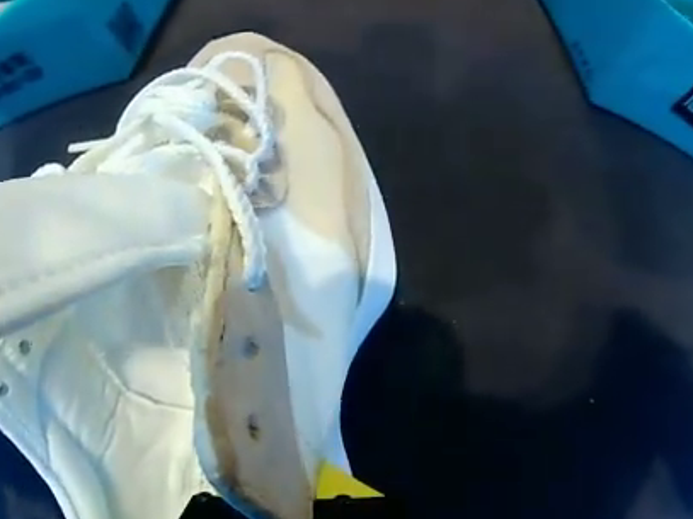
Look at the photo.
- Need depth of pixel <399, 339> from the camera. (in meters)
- It's 0.197 m away.
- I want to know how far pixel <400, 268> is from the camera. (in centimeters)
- 20.8 cm, roughly.
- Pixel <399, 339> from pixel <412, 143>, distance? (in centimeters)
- ~12.8 cm
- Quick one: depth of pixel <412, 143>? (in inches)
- 9.1 in from the camera.
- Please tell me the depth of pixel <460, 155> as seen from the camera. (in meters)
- 0.228 m or so.
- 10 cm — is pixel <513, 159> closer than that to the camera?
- no
